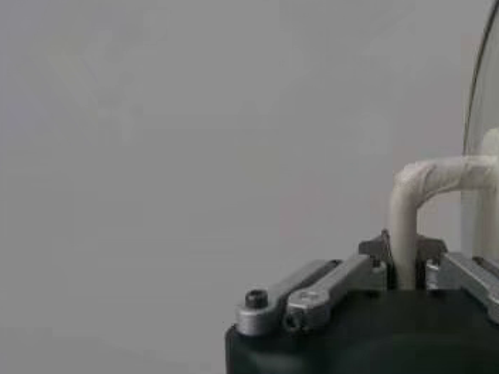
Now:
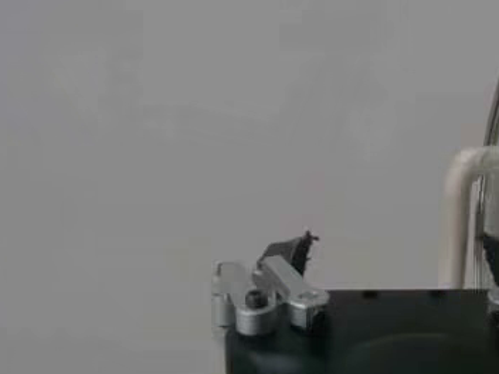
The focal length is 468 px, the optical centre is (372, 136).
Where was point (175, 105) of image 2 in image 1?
[159, 103]
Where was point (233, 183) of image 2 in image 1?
[222, 187]
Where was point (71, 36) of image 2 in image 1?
[48, 29]
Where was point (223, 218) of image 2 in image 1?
[212, 225]
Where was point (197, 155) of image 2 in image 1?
[184, 156]
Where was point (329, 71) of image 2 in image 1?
[326, 65]
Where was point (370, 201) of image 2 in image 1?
[371, 206]
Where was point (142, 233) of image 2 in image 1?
[125, 240]
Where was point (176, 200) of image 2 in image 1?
[162, 205]
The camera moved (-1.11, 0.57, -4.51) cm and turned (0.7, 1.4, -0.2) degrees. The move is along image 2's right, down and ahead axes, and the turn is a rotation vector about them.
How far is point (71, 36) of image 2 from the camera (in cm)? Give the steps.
Match in image 1: (48, 29)
Lens distortion: small
With the camera's turn undone = (48, 29) rotated by (-0.7, -1.4, 0.2) degrees = (32, 32)
Parallax in x = 32 - 71 = -39 px
Pixels from centre = 32 - 372 = -340 px
Depth = (focal length * move right - pixels from centre * move ahead) / parallax = (468 * (-1.11) - (-340) * (-4.51)) / (-39) = (-519.48 - 1533.4) / (-39) = -2052.88 / (-39) = 52.6 cm
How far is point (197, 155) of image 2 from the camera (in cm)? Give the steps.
Match in image 1: (184, 156)
Lens distortion: small
With the camera's turn undone = (184, 156) rotated by (-0.7, -1.4, 0.2) degrees = (170, 161)
Parallax in x = 170 - 197 = -27 px
Pixels from centre = 170 - 372 = -202 px
Depth = (focal length * move right - pixels from centre * move ahead) / parallax = (468 * (-1.11) - (-202) * (-4.51)) / (-27) = (-519.48 - 911.02) / (-27) = -1430.5 / (-27) = 53.0 cm
